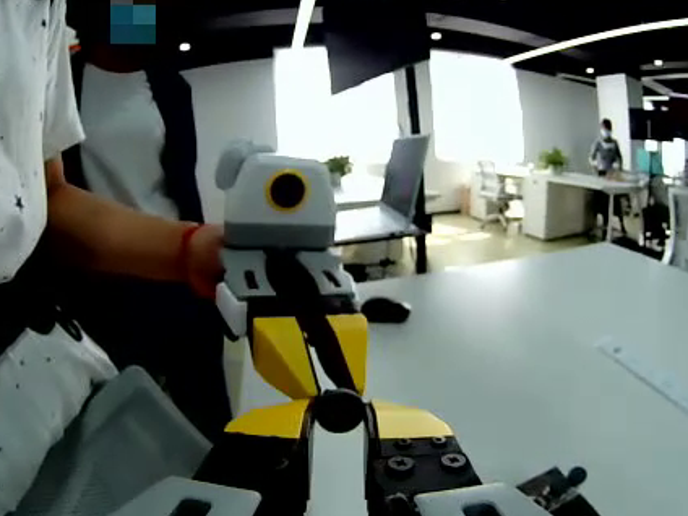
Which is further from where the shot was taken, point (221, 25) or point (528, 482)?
point (221, 25)

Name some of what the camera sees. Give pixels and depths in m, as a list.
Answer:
- round dark stopper (335, 414): 0.119 m

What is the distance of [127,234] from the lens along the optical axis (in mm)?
293

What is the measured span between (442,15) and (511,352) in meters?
4.335

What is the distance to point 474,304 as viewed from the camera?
67.9 cm

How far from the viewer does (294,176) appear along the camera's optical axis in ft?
0.708

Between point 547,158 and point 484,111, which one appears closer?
point 547,158

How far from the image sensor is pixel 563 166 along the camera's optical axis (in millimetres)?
3798

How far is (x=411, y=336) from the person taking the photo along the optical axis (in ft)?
1.912

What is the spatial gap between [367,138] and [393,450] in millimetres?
4509

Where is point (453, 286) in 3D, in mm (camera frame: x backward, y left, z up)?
(-776, -255, -68)

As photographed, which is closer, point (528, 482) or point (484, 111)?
point (528, 482)

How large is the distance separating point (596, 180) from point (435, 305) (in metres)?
3.869

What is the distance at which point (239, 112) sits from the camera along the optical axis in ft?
13.026

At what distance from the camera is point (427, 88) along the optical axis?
450.3 cm

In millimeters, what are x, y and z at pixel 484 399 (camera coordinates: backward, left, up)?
(-406, -187, -190)

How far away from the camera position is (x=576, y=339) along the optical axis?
0.497 metres

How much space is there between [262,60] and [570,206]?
4292 mm
